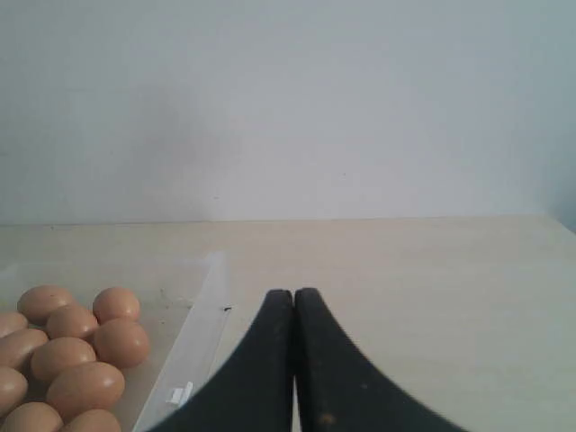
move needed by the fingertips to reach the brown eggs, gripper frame left by 0.180 meters, down by 0.189 meters, forward by 0.217 meters
